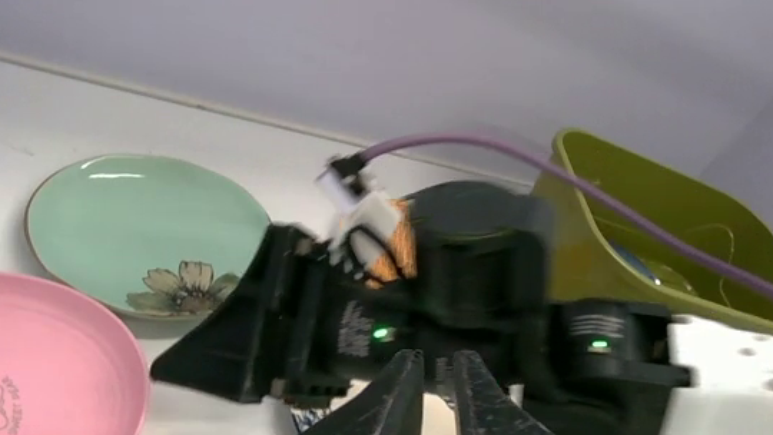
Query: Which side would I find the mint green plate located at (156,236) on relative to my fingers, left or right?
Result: Left.
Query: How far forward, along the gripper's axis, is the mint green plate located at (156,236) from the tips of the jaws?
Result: Roughly 27.1 cm.
